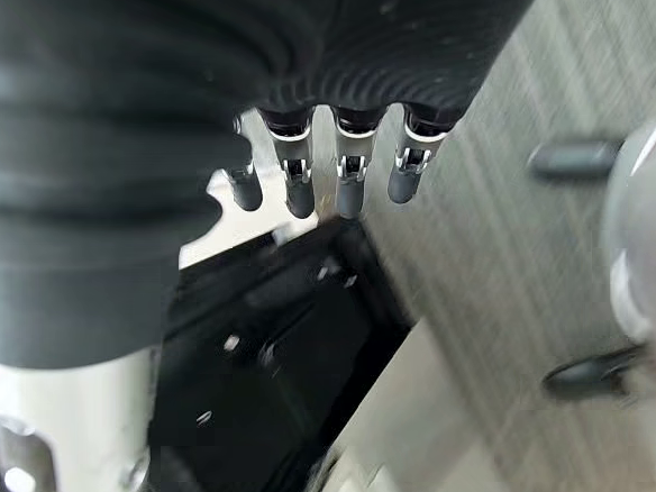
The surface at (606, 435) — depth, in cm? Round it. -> Roughly 67 cm from the viewpoint.
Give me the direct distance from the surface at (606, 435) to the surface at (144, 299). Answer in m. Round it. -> Roughly 0.90 m in a straight line.
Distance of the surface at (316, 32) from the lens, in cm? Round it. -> Looks like 6 cm.
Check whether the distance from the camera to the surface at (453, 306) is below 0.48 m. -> No.
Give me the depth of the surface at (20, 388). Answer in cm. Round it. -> 6 cm or so.
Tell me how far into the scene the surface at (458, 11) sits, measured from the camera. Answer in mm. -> About 65 mm from the camera.
